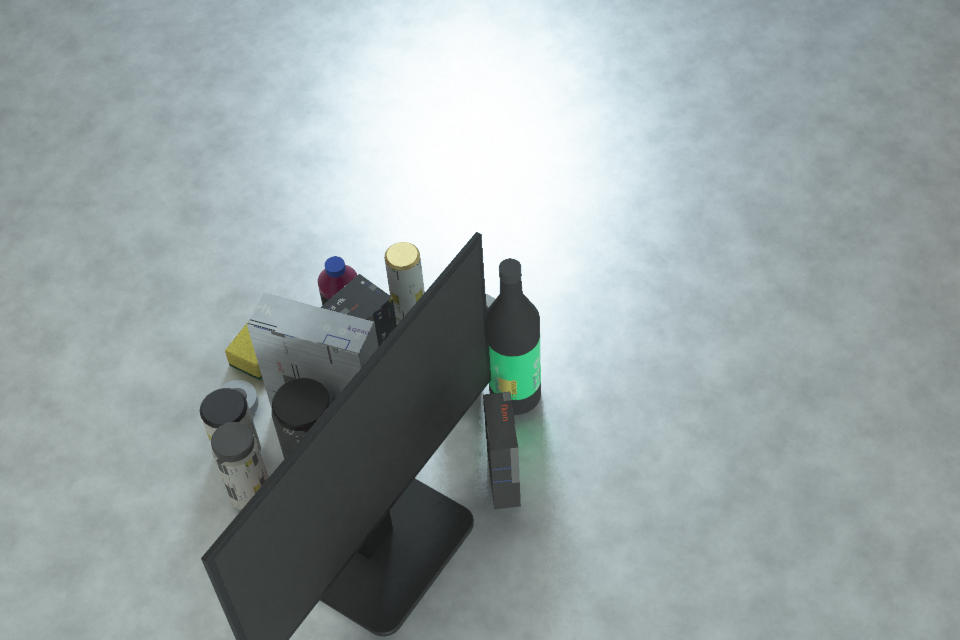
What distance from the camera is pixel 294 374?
204.5 centimetres

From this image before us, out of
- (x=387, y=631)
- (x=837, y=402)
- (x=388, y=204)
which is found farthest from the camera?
(x=388, y=204)

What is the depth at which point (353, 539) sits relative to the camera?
6.201ft

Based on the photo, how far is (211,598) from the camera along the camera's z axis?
198.7cm

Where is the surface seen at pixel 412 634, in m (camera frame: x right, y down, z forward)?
(-0.089, 0.416, 1.945)

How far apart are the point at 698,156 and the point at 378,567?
889mm

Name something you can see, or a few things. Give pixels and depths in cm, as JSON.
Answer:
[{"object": "bottle", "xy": [514, 341], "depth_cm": 198.7}, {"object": "jar", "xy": [238, 462], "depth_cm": 195.7}]

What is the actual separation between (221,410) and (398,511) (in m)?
0.281

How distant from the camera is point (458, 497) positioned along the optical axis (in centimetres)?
206.2

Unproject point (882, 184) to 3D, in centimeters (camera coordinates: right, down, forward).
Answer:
(64.7, -21.8, 236.5)

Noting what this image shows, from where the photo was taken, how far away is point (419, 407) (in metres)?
1.884

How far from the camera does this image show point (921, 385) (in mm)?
2138

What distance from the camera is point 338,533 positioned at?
1838mm

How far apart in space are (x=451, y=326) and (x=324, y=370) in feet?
0.788

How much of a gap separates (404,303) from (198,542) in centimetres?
46.4

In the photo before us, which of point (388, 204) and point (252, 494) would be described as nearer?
point (252, 494)

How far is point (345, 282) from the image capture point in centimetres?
216.9
